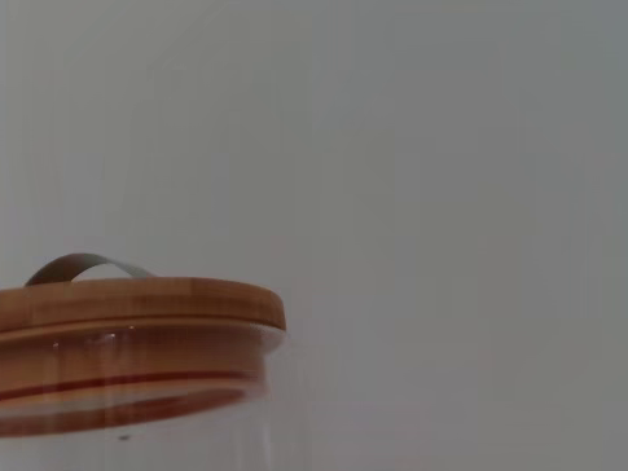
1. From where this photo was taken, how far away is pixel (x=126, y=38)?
449 millimetres
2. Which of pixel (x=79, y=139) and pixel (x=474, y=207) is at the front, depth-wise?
pixel (x=474, y=207)
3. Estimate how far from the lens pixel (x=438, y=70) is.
399 millimetres
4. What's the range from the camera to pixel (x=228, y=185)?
421 millimetres
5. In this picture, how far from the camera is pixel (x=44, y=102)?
457 millimetres
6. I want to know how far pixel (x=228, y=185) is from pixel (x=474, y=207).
131 millimetres
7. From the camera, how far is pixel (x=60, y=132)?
452 millimetres
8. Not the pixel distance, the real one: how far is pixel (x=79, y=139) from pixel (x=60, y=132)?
13 millimetres
